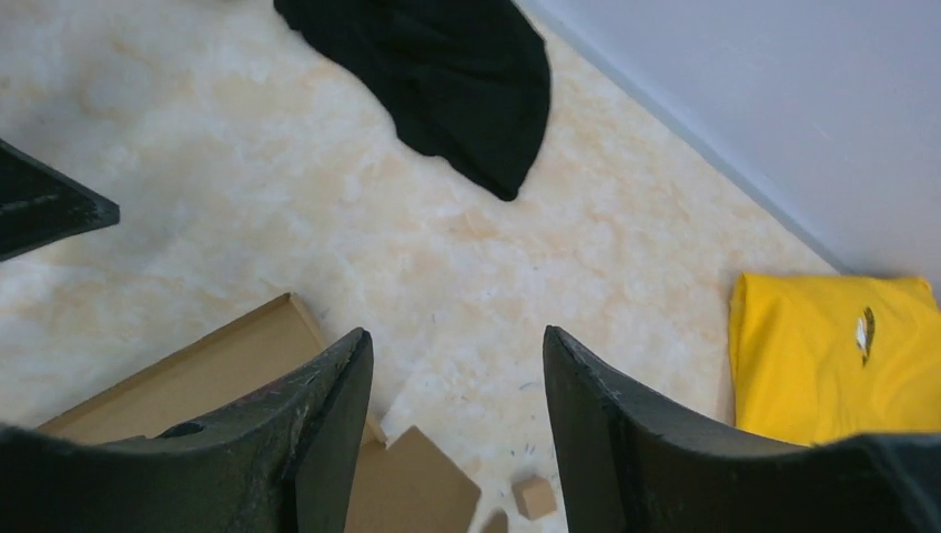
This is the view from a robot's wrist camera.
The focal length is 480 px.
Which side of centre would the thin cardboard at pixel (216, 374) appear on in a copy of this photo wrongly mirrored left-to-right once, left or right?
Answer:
right
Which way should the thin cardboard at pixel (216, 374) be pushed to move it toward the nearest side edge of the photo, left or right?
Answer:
left
